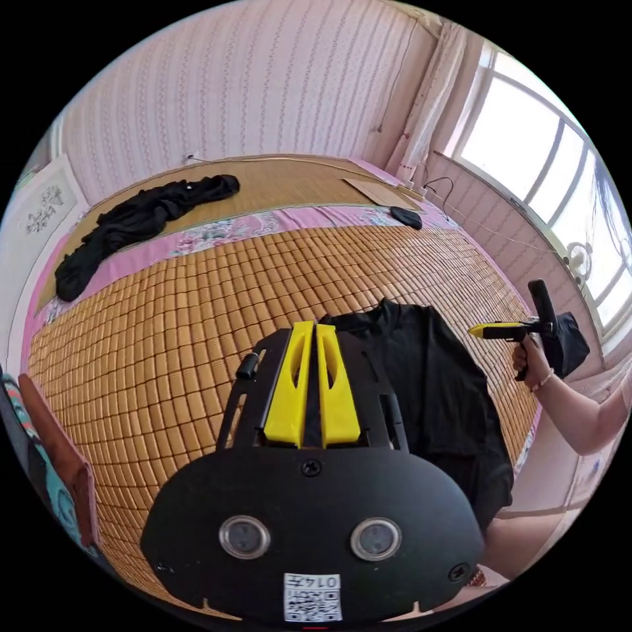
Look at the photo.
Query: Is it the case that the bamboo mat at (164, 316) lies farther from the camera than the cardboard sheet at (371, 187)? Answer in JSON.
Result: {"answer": false}
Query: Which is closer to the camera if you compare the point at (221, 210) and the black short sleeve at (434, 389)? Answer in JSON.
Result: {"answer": "black short sleeve at (434, 389)"}
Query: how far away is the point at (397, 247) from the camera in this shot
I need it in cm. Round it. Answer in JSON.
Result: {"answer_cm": 56}
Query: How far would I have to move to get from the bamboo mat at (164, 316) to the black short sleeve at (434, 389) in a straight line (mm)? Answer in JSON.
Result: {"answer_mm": 573}
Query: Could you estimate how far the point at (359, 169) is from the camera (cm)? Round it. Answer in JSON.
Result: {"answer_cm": 106}
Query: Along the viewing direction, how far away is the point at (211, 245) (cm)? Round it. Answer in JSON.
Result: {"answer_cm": 42}
